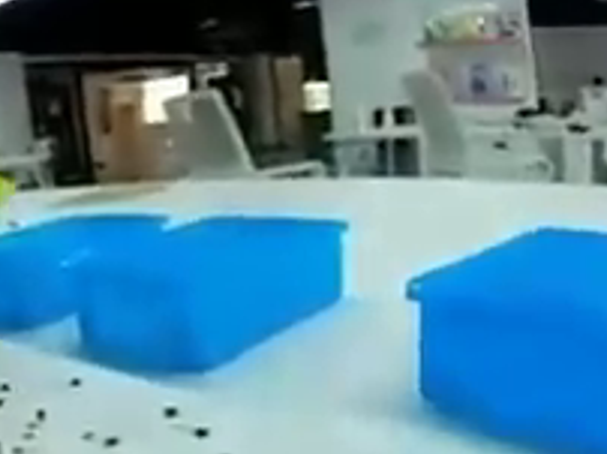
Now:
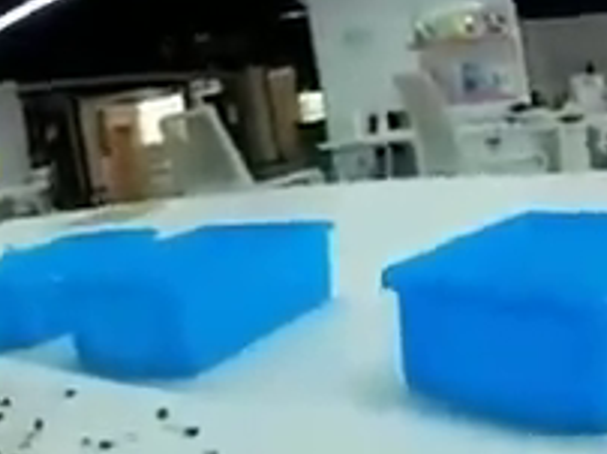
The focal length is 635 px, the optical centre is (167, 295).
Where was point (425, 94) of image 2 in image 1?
[432, 93]
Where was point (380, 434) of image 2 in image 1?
[391, 445]
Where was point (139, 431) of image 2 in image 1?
[147, 429]
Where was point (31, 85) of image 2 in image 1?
[37, 58]
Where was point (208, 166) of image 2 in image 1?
[211, 150]
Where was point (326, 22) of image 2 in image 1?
[337, 14]
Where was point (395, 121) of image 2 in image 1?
[400, 117]
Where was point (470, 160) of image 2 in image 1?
[474, 162]
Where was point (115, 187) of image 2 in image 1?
[115, 165]
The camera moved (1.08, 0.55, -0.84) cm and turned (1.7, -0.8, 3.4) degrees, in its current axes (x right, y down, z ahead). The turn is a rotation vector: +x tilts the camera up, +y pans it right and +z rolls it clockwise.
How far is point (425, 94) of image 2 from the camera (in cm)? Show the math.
In image 1: (432, 93)
Lens distortion: too large to triangulate
Depth by eye: about 211.8 cm
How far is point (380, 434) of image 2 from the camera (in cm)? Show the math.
In image 1: (391, 445)
Lens distortion: too large to triangulate
Depth by eye: about 24.4 cm
